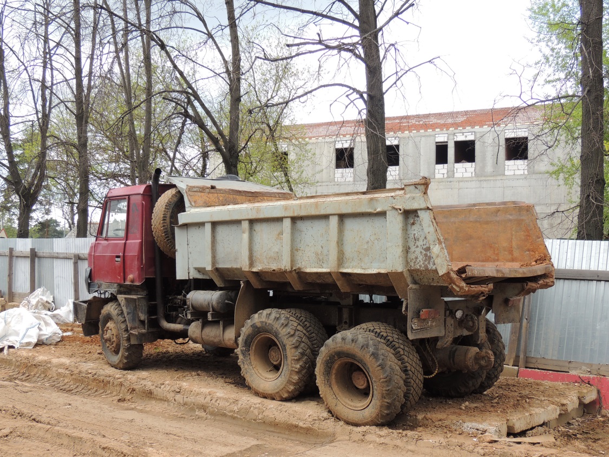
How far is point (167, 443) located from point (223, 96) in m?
10.6

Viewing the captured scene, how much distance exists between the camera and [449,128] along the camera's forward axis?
25.6 metres

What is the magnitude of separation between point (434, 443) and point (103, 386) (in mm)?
4947

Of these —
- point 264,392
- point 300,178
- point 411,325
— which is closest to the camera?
point 411,325

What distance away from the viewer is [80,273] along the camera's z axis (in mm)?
14422

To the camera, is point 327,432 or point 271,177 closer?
point 327,432

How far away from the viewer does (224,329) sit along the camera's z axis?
7566 mm

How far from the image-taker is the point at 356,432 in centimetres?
557

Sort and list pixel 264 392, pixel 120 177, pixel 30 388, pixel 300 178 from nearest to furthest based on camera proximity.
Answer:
pixel 264 392, pixel 30 388, pixel 120 177, pixel 300 178

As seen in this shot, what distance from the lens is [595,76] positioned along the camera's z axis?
948 centimetres

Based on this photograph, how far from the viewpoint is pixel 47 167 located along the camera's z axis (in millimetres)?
20297

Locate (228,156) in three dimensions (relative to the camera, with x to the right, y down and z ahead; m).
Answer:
(-1.55, -1.47, 12.00)

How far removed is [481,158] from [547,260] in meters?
21.0

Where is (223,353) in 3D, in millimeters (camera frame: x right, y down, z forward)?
(-1358, 2110, 9906)

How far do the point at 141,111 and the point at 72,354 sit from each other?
14.5 meters

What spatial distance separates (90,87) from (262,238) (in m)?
10.4

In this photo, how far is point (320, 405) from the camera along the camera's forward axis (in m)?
6.42

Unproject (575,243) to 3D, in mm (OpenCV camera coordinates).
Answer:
(3918, 215, 8516)

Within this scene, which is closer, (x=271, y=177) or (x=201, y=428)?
(x=201, y=428)

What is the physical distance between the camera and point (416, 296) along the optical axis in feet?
18.1

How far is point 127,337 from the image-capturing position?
339 inches

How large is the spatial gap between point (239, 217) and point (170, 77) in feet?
20.3

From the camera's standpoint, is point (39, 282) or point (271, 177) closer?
point (39, 282)
